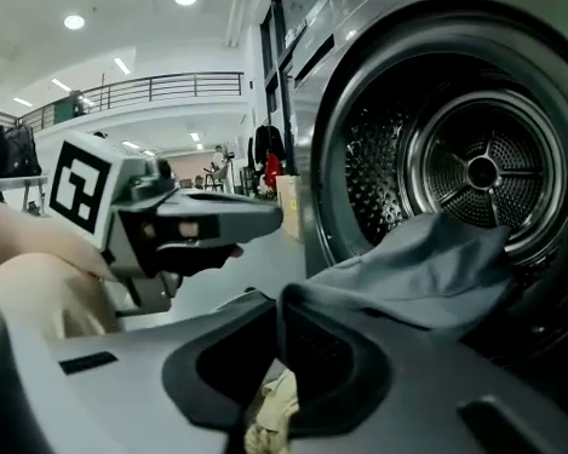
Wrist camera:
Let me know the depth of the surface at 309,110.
around 34.5 centimeters
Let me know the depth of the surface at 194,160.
around 514.7 centimeters
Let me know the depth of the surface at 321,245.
around 42.0 centimeters
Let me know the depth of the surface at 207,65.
around 374.2 centimeters
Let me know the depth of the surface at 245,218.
around 14.2 centimeters
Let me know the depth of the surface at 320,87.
around 28.7 centimeters
